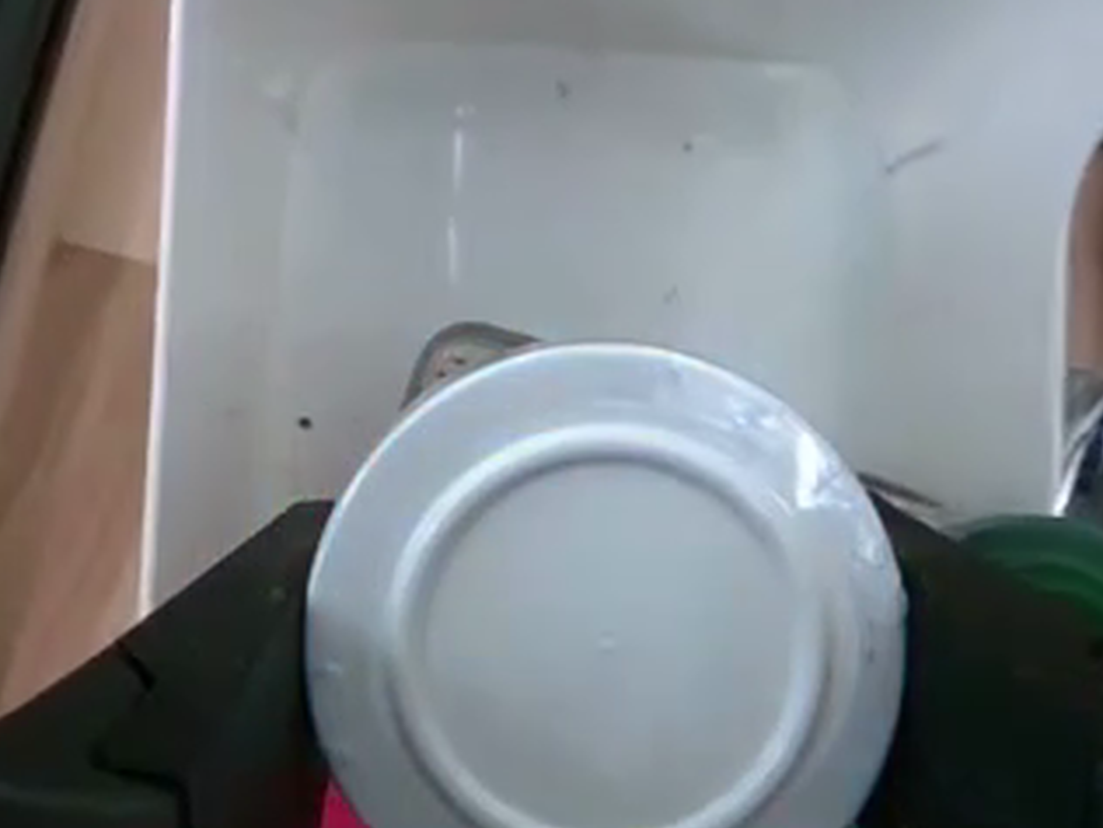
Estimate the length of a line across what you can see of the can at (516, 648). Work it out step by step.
Physical span ≈ 4.4 cm
Edges: (308, 648), (902, 648)
Span in pixels = 902 − 308 = 594 px
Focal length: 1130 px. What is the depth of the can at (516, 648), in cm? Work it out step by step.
Depth = focal length × physical span ÷ span in pixels = 1130 × 4.4 ÷ 594 = 8.4 cm
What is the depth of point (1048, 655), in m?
0.07
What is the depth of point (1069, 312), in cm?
23.8
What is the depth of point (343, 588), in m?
0.08
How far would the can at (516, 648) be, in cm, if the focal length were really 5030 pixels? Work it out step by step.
Depth = focal length × physical span ÷ span in pixels = 5030 × 4.4 ÷ 594 = 37.3 cm
